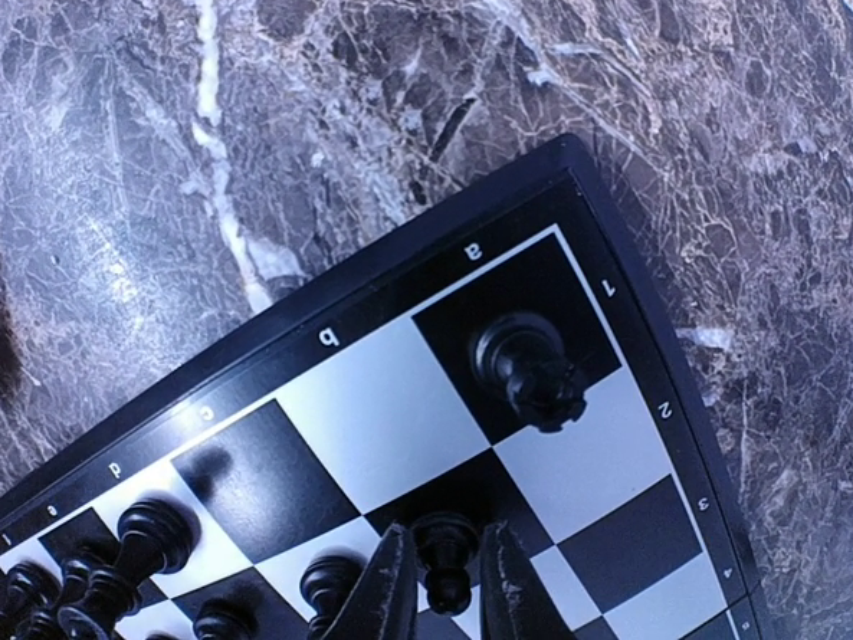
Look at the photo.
Relative to the end effector, the board seen at (340, 417) falls on the left.
The distance from the camera to the small pawn seen at (446, 535) comes out to 9.4 cm.
The approach depth from the fingertips to the board seen at (340, 417) is about 1.2 cm.
